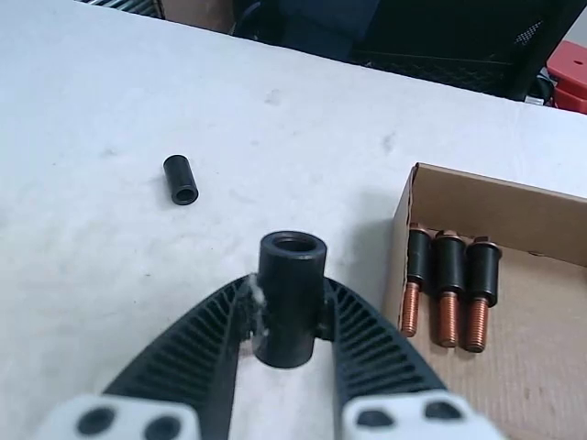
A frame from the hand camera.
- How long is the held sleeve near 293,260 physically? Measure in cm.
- 4.4 centimetres
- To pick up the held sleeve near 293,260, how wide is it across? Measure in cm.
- 2.2 centimetres
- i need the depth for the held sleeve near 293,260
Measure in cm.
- 12.0 centimetres
